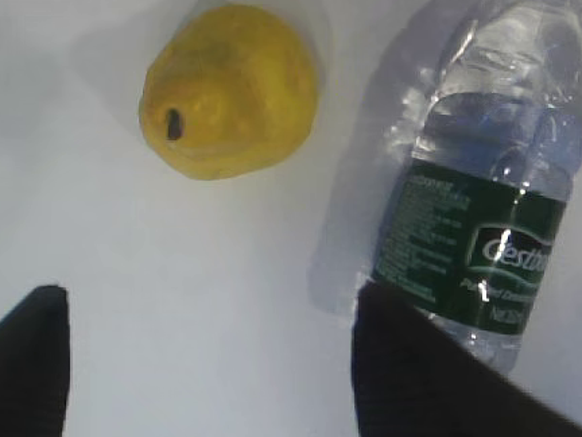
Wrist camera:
Is the bottle at 499,149 to the gripper's left or to its right? Reply in plain English.
=> The answer is right.
How far from the tips of my gripper is the yellow pear? [inches] Reply in plain English.
=> About 4.7 inches.
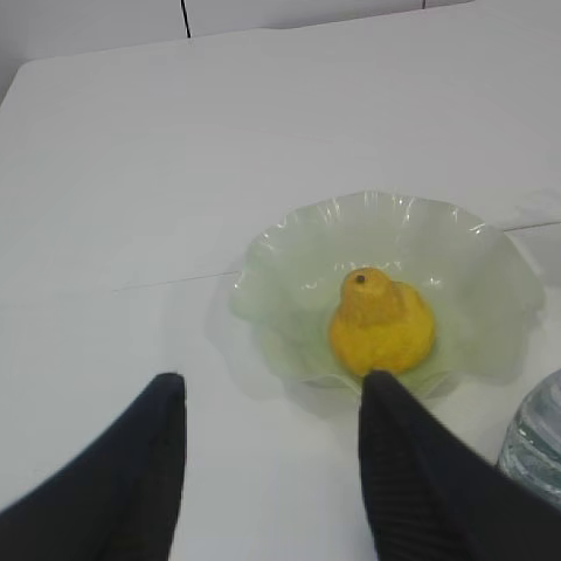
Is the yellow pear to the gripper's left or to its right? Reply in plain English.
=> The answer is right.
How far from the tips of my gripper is the pale green plate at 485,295? [inches] Reply in plain English.
=> About 14.1 inches.
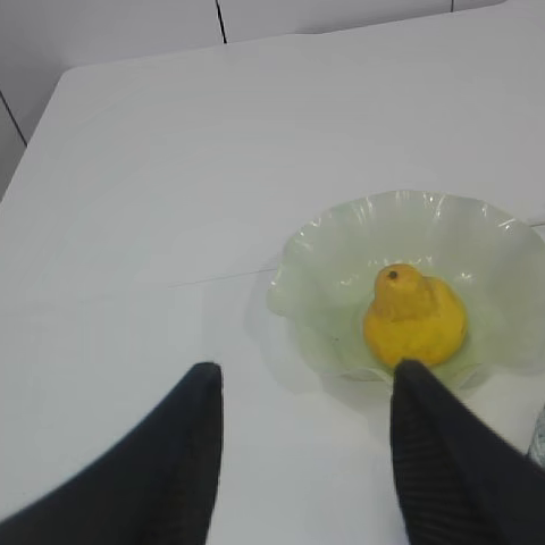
Is the yellow pear to the gripper's left or to its right? Reply in plain English.
=> The answer is right.
How far from the tips of my gripper is the pale green plate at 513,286? [inches] Reply in plain English.
=> About 14.3 inches.
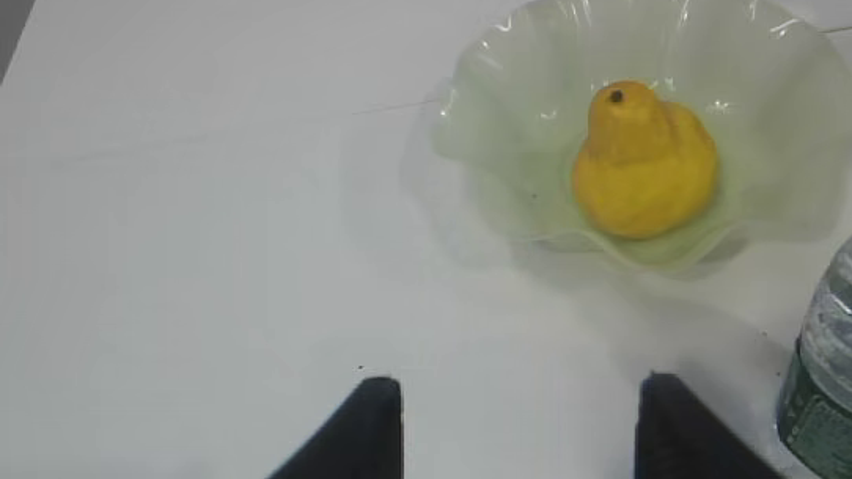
Is the yellow pear to the gripper's left or to its right? Reply in plain English.
=> The answer is right.
How far from the tips of my gripper is the pale green plate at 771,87? [inches] Reply in plain English.
=> About 14.5 inches.
